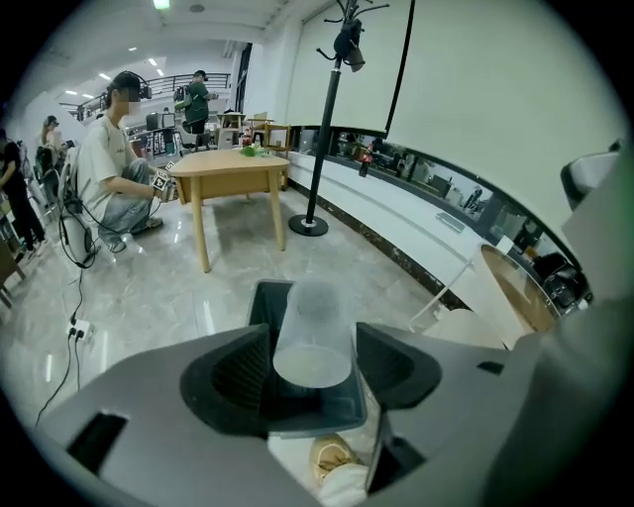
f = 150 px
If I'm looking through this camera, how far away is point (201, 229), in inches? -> I'd estimate 20.1 inches.
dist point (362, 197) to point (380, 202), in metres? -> About 0.159 metres, straight-line.
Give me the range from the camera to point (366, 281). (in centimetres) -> 75.7 centimetres.
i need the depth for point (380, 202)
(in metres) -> Roughly 0.899 metres from the viewpoint.
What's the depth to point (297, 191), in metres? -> Close to 1.694 metres.
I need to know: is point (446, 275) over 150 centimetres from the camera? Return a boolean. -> false
